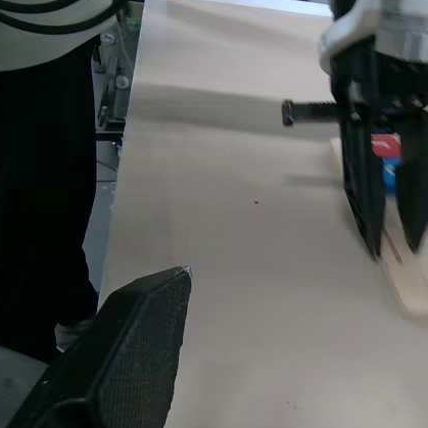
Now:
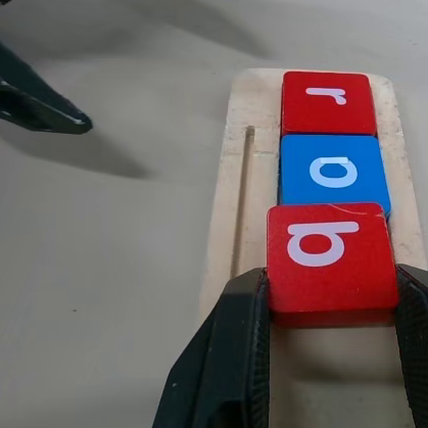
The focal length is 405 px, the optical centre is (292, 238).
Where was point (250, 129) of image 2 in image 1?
hidden
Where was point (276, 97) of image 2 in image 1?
hidden
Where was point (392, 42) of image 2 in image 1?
hidden
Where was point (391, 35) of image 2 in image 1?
hidden
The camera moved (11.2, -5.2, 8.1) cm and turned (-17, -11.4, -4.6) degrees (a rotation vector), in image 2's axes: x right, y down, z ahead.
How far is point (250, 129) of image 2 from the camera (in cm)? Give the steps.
Same point in image 1: hidden, so can't triangulate
Depth by eye ≈ 13.5 cm
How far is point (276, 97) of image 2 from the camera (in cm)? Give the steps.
Same point in image 1: hidden, so can't triangulate
Depth by eye ≈ 14.1 cm
